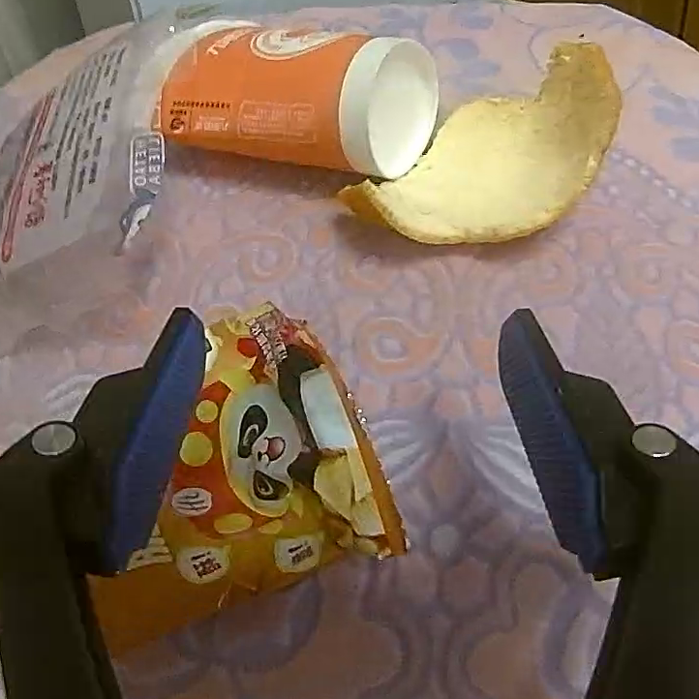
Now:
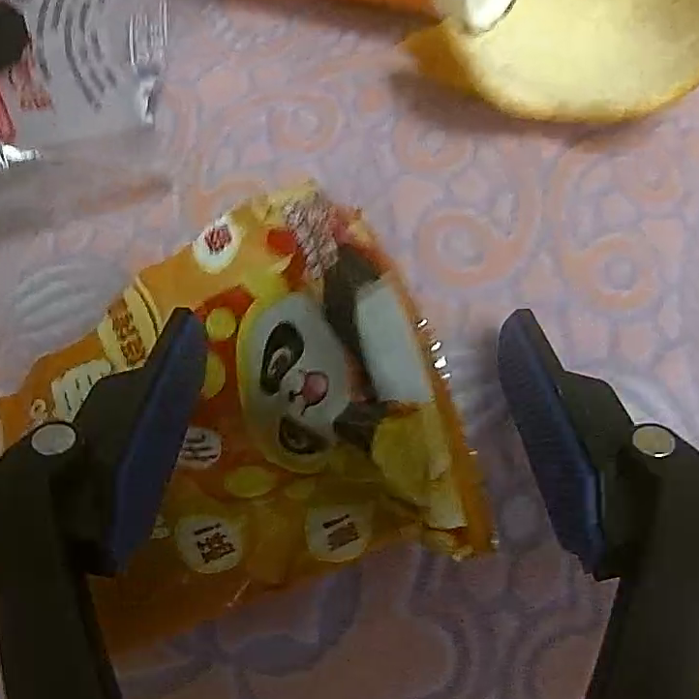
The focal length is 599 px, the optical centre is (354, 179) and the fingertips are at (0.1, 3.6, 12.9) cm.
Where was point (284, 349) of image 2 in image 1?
[254, 425]
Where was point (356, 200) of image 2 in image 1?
[307, 316]
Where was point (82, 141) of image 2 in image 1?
[91, 264]
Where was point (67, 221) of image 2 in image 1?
[83, 340]
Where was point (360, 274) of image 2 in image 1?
[304, 365]
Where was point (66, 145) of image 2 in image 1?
[76, 267]
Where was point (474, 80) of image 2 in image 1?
[392, 221]
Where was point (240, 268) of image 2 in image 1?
[219, 369]
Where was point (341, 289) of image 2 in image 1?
[290, 377]
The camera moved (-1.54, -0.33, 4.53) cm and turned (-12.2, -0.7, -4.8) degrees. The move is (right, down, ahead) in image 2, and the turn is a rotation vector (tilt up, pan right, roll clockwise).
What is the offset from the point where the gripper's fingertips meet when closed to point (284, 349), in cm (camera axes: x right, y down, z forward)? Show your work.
Match in image 1: (254, 425)
Lens distortion: too large to triangulate
Depth by eye ~ 11.0 cm
Right of the camera = (x - centre x) * depth / focal length = (284 - 354) * 11.0 / 599 = -1.3 cm
Down from the camera = (y - centre y) * depth / focal length = (349 - 179) * 11.0 / 599 = 3.1 cm
Offset = (right, down, depth) - fingertips = (-1.3, 3.1, 11.0) - (0.1, 3.6, 12.9) = (-1.4, -0.5, -1.9) cm
Between the fingers? yes
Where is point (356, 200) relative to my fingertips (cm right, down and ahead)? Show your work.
Match in image 1: (307, 316)
Lens distortion: small
Corrected for the turn = (307, 316) rotated by (12.2, 0.7, 4.8) degrees = (310, 182)
Disparity in x = 310 - 356 = -46 px
Pixels from centre = 310 - 354 = -44 px
Depth = (focal length * move right - pixels from centre * move ahead) / disparity = (599 * (-1.54) - (-44) * 4.53) / (-46) = (-922.46 - (-199.32)) / (-46) = -723.14 / (-46) = 15.7 cm
Right of the camera = (x - centre x) * depth / focal length = (356 - 354) * 15.7 / 599 = 0.1 cm
Down from the camera = (y - centre y) * depth / focal length = (200 - 179) * 15.7 / 599 = 0.6 cm
Offset = (right, down, depth) - fingertips = (0.1, 0.6, 15.7) - (0.1, 3.6, 12.9) = (0.0, -3.0, 2.8) cm
Between the fingers? no
